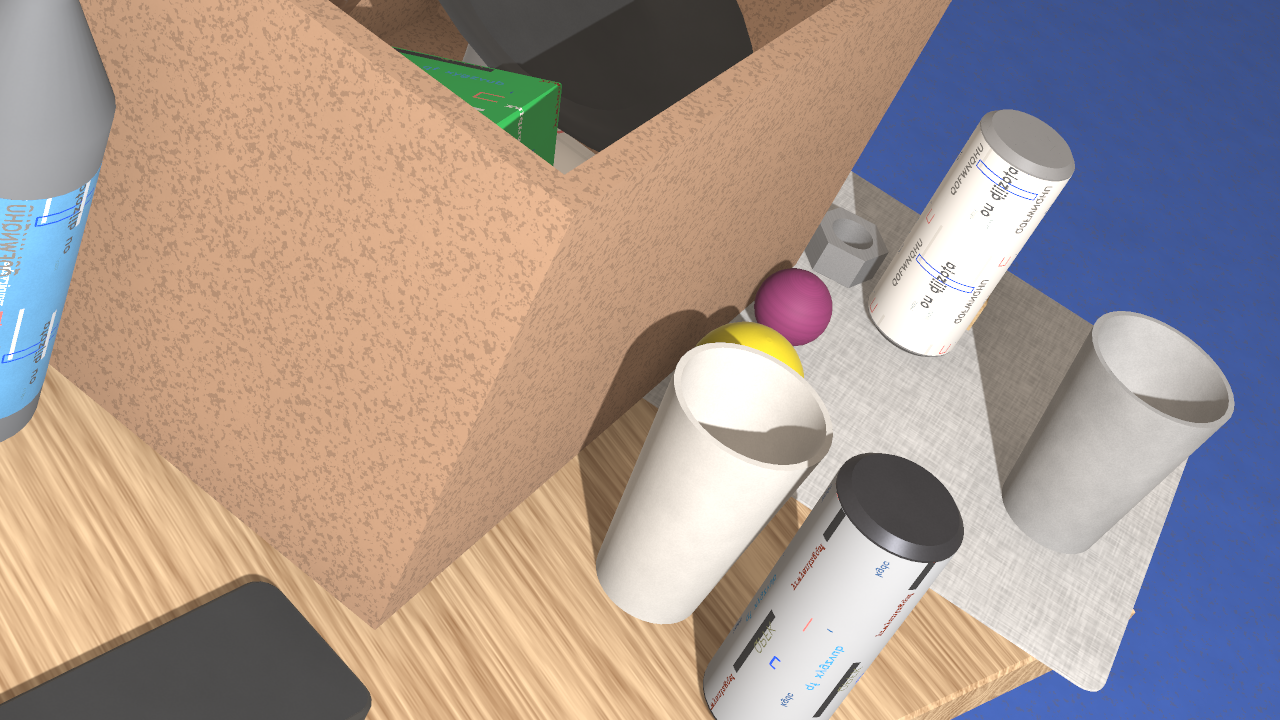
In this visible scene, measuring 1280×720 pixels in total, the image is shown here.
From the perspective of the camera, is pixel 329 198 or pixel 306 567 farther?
pixel 306 567

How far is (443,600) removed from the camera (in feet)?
2.51

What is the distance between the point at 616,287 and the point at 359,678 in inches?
7.01

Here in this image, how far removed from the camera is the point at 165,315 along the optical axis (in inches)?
28.44

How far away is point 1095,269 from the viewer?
246.9cm

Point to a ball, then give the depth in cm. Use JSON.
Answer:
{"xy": [794, 305], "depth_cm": 94.5}

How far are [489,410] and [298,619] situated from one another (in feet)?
0.40

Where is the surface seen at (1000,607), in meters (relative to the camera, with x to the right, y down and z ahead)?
(0.170, 0.117, 0.892)

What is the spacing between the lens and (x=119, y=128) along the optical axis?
69.2 centimetres

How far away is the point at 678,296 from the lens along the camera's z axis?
32.31 inches

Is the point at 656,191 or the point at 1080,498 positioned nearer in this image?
the point at 656,191

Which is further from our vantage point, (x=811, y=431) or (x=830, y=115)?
(x=830, y=115)

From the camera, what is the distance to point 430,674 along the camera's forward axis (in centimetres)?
73.5

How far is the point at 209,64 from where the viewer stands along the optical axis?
0.66 metres

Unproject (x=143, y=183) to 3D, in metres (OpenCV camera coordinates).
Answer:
(-0.183, -0.065, 0.698)

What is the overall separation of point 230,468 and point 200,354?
0.05 m

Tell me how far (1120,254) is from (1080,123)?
0.30 m

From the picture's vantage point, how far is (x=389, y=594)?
0.72m

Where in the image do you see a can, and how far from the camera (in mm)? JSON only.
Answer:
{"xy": [970, 232], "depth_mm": 955}
